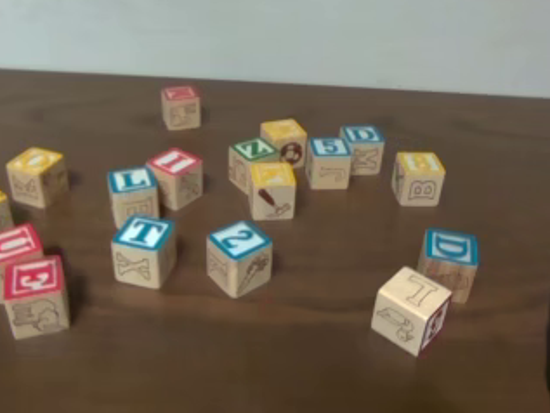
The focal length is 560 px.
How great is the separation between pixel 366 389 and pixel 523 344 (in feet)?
0.324

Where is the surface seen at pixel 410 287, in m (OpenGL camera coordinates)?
(0.073, -0.043, -0.311)

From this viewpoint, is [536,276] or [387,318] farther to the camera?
[536,276]

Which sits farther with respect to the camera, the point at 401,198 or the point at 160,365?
the point at 401,198

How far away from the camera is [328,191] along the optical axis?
439mm

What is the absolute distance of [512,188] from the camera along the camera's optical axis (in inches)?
18.08

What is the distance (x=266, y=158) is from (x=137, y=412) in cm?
20.6

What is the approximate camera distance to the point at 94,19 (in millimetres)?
577

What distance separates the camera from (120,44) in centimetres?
59.1

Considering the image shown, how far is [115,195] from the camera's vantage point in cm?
37.2

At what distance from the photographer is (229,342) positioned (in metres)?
0.314

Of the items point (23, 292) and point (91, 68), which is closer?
point (23, 292)

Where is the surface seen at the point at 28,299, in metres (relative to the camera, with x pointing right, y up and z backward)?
(-0.129, -0.048, -0.293)

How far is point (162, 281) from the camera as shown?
0.343 meters

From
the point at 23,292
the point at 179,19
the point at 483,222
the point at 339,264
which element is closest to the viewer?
the point at 23,292

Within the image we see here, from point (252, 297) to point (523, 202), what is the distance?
237 mm

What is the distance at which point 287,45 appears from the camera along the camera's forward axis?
58.8 centimetres

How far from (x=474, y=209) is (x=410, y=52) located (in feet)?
0.744

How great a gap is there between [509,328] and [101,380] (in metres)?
0.229

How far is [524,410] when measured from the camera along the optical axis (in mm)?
289

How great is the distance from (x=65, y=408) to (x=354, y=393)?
143mm

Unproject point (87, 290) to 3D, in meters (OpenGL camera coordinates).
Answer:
(-0.113, -0.050, -0.340)

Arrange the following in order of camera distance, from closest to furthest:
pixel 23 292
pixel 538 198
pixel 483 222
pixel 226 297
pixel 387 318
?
pixel 23 292 → pixel 387 318 → pixel 226 297 → pixel 483 222 → pixel 538 198
